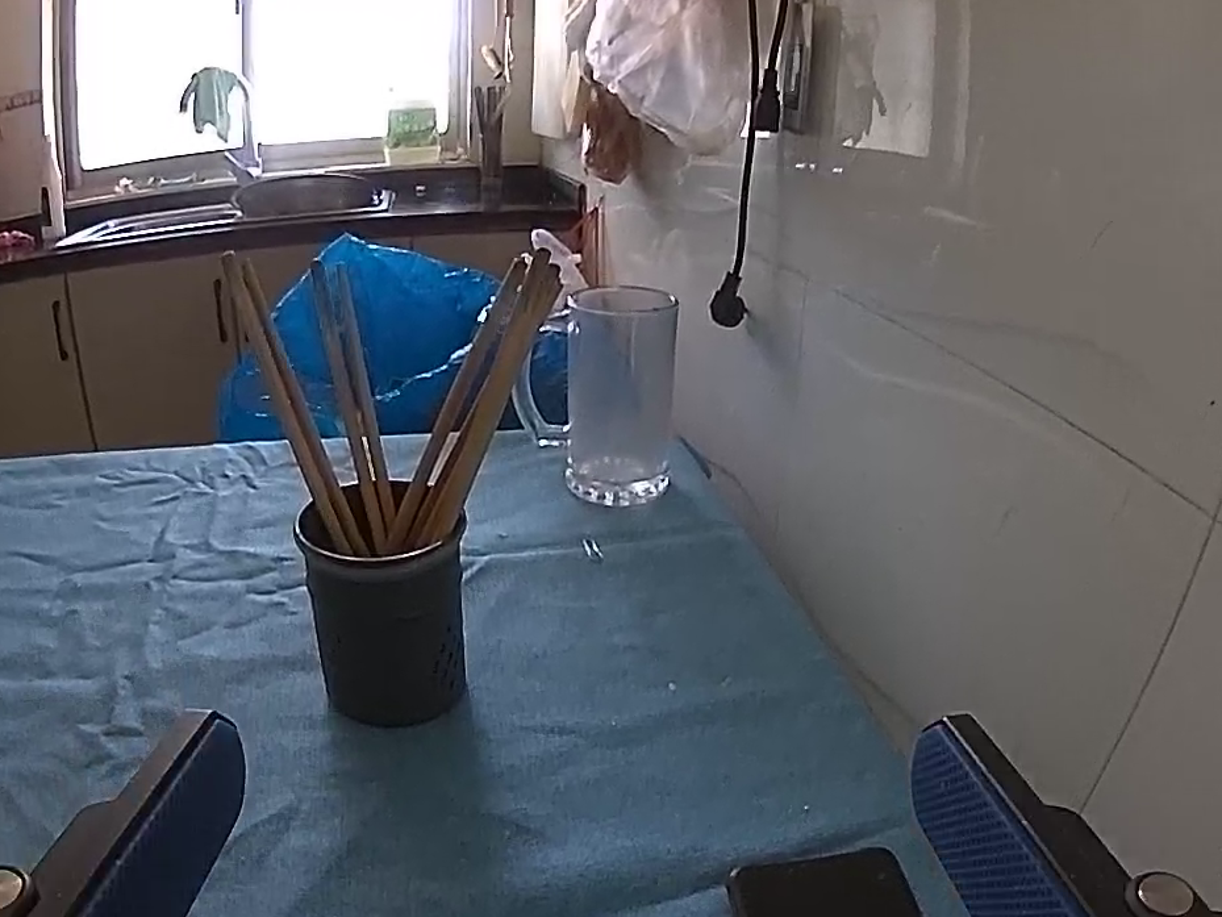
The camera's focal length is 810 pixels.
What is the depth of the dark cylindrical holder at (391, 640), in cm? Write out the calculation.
Physical size ≈ 7.2 cm
Edges: (313, 614), (463, 613)
Size in the image = √((463 − 313)² + (614 − 613)²) = 150 px
Depth = focal length × physical size / size in the image = 810 × 7.2 / 150 = 38.9 cm
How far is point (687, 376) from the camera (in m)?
1.027
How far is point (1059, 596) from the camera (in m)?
0.400
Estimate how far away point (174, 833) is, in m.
0.082
